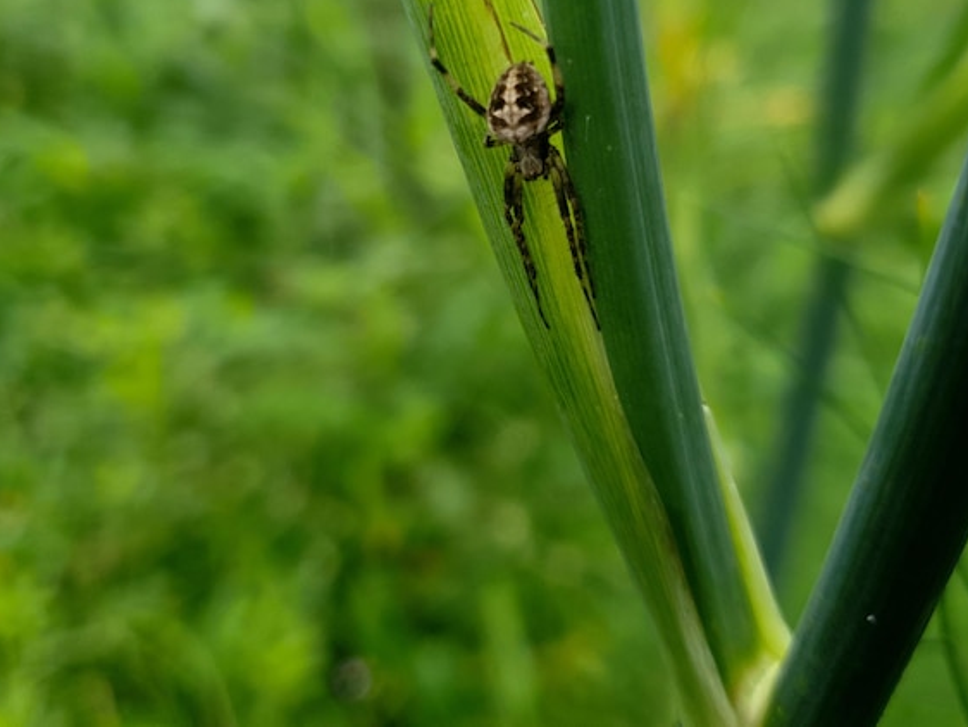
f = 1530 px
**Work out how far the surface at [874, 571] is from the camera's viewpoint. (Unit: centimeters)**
9 centimeters

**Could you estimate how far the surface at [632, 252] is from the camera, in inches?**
4 inches

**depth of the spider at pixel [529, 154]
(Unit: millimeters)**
118 millimeters

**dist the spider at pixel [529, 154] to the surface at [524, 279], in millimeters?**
13 millimeters

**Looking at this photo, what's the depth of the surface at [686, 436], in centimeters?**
10 centimeters

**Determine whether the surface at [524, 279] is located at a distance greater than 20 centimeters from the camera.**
nope

